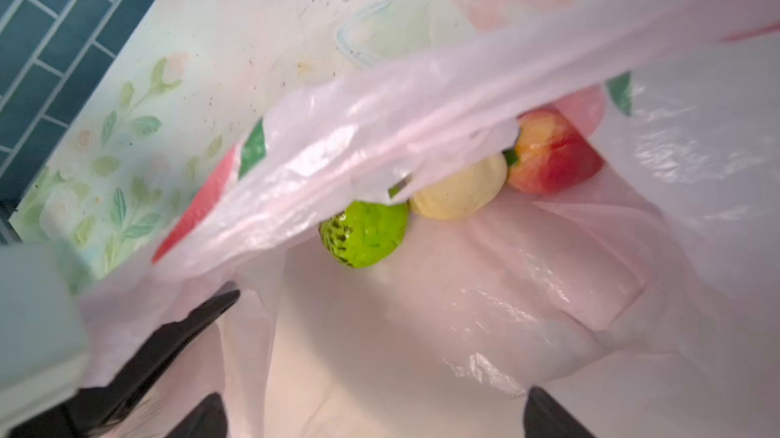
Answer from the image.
direction to move the red apple @ [558, 154] to reach the bumpy green fruit @ [364, 233], left or right: left
Best lateral move for the gripper to clear the cream fruit @ [461, 190]: left.
Considering only the image's vertical axis, the way the bumpy green fruit @ [364, 233] lies from the red apple @ [558, 154] is down.
